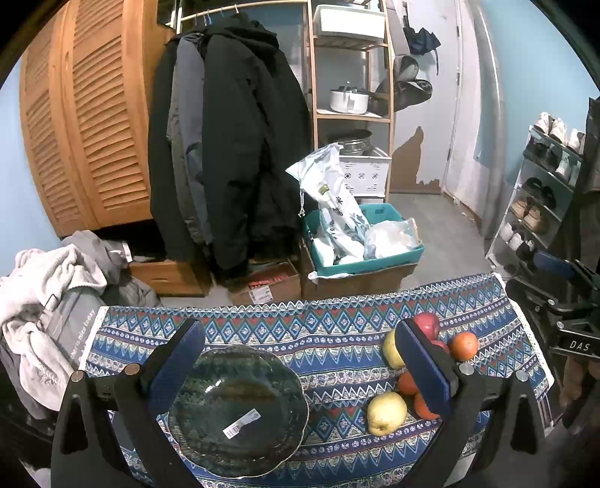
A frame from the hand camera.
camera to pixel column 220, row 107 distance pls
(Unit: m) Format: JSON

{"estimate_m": 0.451}

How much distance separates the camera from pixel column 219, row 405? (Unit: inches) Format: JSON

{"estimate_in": 13.0}

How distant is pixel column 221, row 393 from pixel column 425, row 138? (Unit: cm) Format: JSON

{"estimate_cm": 193.9}

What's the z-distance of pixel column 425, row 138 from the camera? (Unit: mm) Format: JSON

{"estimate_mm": 1433}

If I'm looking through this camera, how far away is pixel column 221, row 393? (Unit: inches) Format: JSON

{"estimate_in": 13.7}

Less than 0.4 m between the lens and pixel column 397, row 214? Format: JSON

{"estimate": false}

